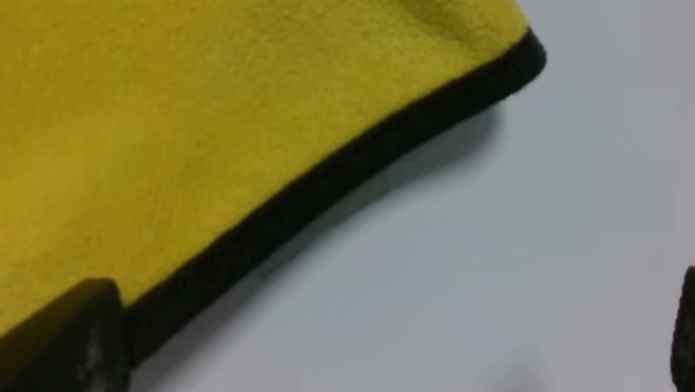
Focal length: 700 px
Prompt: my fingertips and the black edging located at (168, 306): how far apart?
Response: 0.050 m

